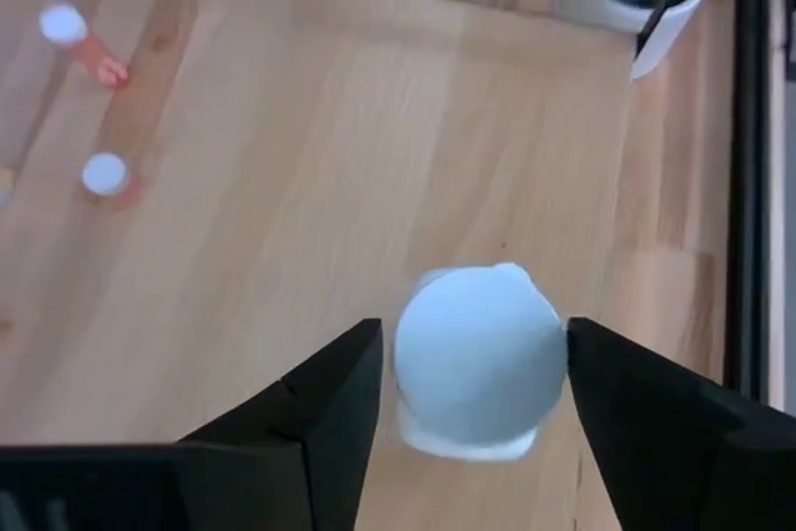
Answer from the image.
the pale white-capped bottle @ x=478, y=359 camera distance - 10.3 cm
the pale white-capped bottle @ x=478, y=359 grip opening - 3.7 cm
